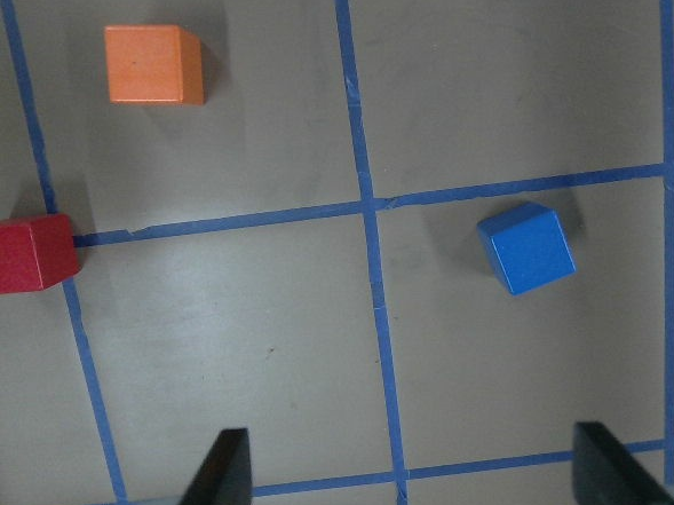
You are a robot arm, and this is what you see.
- Is the red block @ column 39, row 259 left or right of the gripper, and by how much, in mm? Number only. Count left as positive.
= 246
- What distance along the pointing axis separates the jaws from the red block @ column 39, row 259, in mm? Number only.
= 220
- How far should the fingers shift up or down, in the wrist frame, to be in line with the red block @ column 39, row 259, in mm? Number only. Use signs: + is down.
= -23
